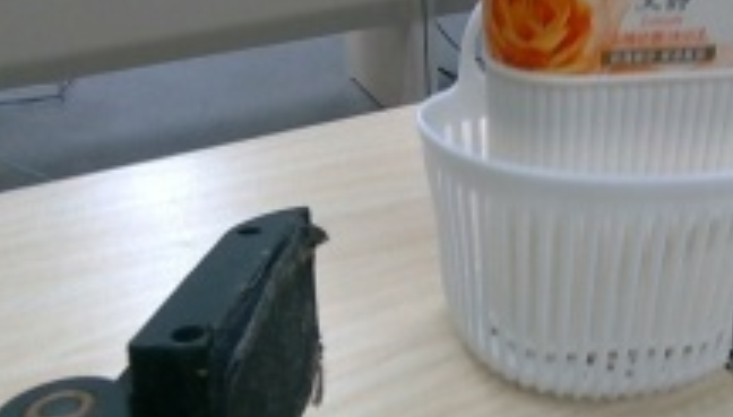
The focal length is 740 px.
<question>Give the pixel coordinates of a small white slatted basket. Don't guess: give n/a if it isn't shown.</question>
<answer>x=626, y=252</answer>
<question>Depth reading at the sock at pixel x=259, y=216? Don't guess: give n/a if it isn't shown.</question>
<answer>n/a</answer>
